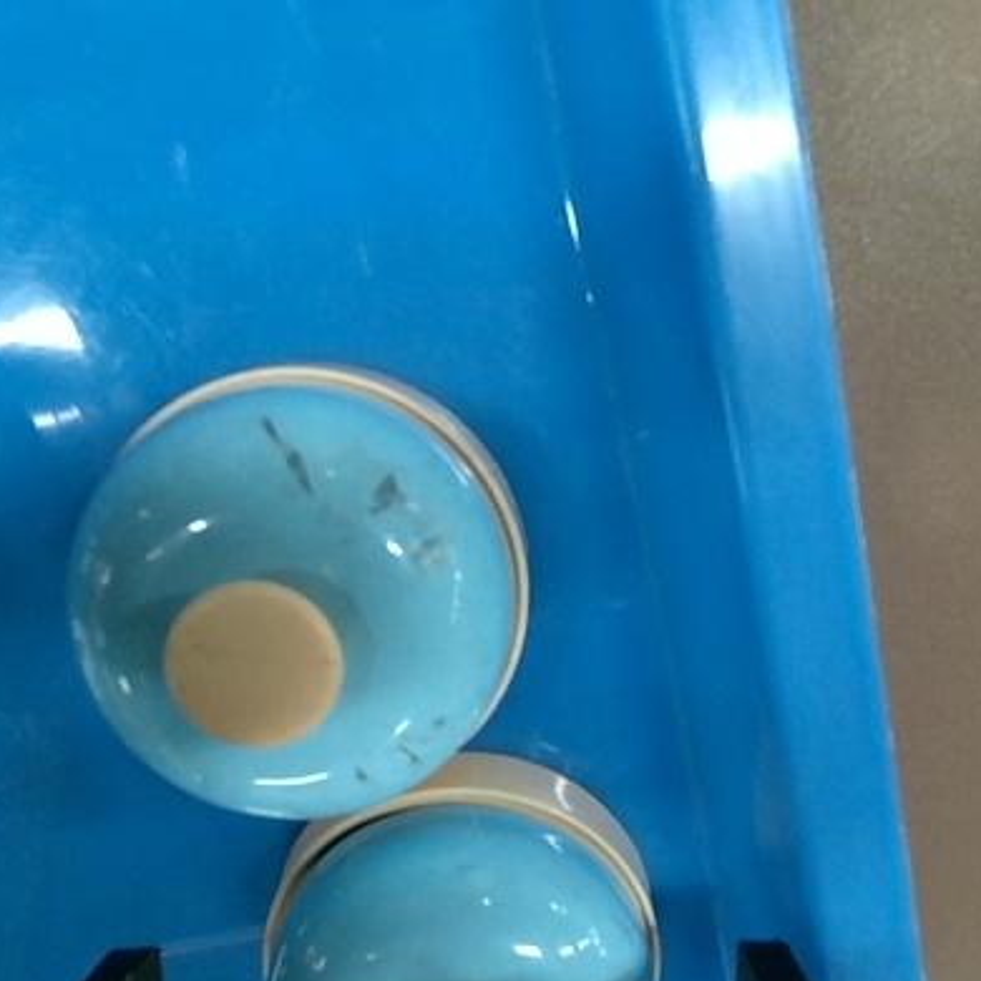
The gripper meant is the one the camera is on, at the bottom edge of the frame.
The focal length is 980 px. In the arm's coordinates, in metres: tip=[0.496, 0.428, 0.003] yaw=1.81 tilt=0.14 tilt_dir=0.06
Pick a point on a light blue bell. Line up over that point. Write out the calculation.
Light blue bell: pixel (456, 957)
Going straight down, the gripper lands at: (450, 962)
Offset right in the picture ≈ 0.004 m
Offset up in the picture ≈ 0.023 m
Picture right, in the arm's axes = (cos(yaw), sin(yaw)) = (cos(1.81), sin(1.81)) = (-0.237, 0.972)
Picture up, in the arm's axes = (-sin(yaw), cos(yaw)) = (-0.972, -0.237)
Move = offset right × picture right + offset up × picture up = 0.004 × (-0.237, 0.972) + 0.023 × (-0.972, -0.237) = (-0.023, -0.002) m
New position = tip + move = (0.496, 0.428) + (-0.023, -0.002) = (0.473, 0.426) m
Distance to move = √((-0.023)² + (-0.002)²) = 0.023 m
Lined up before the move (within 0.02 m)? 0.023 ≥ 0.02, so no
